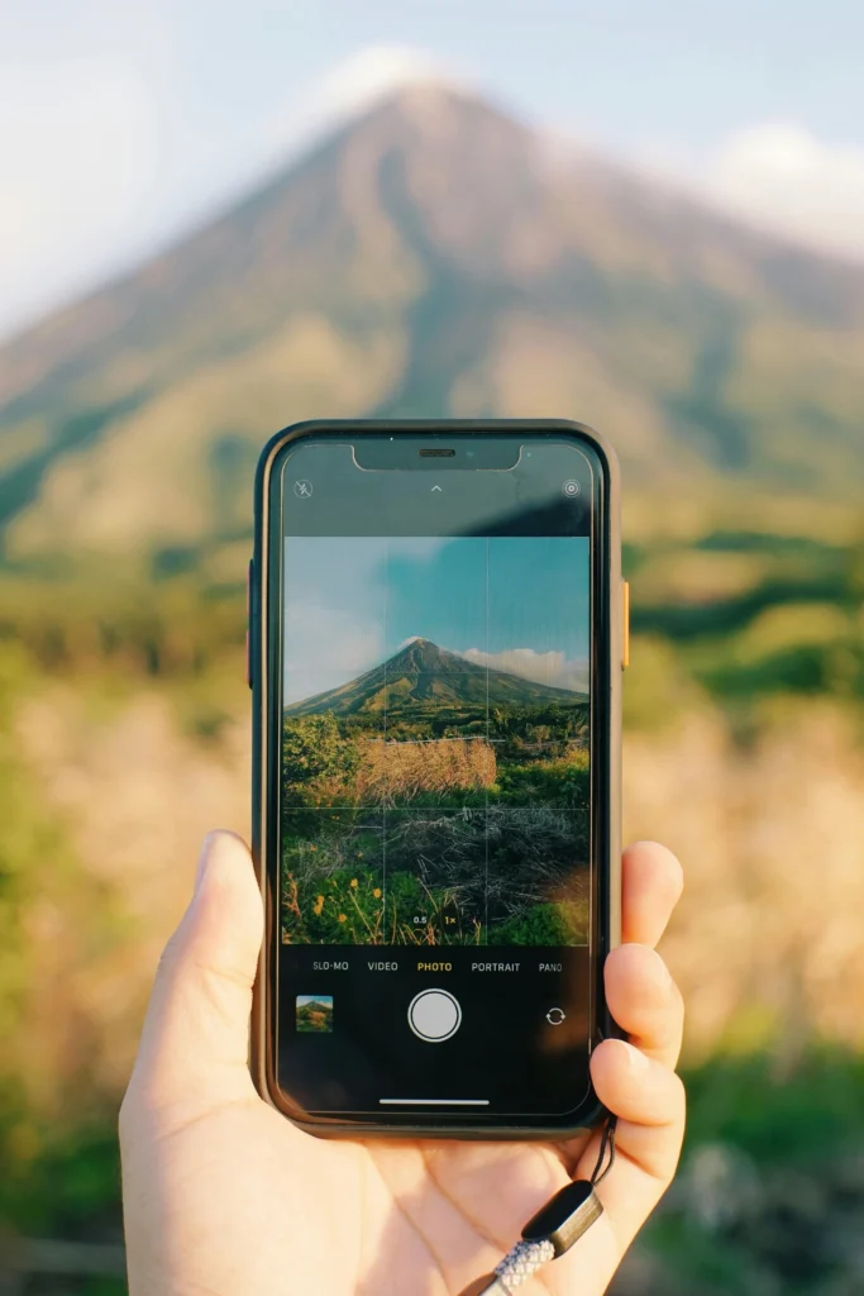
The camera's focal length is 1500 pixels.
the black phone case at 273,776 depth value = 32.7 cm.
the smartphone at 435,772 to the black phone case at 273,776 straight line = 3.5 cm.
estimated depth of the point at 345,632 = 32.9 cm.
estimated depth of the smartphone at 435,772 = 32.6 cm.
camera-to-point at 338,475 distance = 33.4 cm.
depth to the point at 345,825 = 32.5 cm.
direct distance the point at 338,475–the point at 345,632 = 3.5 cm.
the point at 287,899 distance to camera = 32.4 cm.
